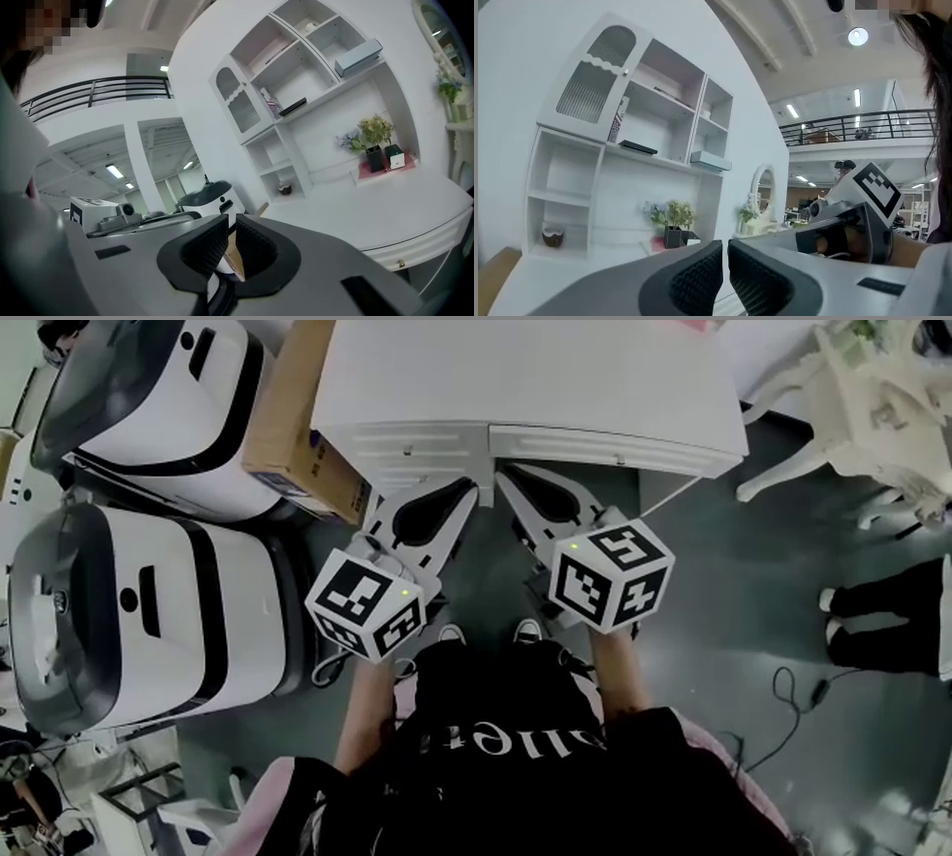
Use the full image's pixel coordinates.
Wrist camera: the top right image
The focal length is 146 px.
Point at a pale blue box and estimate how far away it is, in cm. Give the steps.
Location: (712, 161)
Opposite edges: (690, 155), (731, 168)
Size in the image = √((731 − 690)² + (168 − 155)²) = 43 px
Real size ≈ 26.2 cm
Distance = focal length × real size ÷ size in the image = 146 × 26.2 ÷ 43 = 89.0 cm
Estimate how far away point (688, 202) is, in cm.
107.7
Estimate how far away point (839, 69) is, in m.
3.383
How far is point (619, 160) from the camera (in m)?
0.739
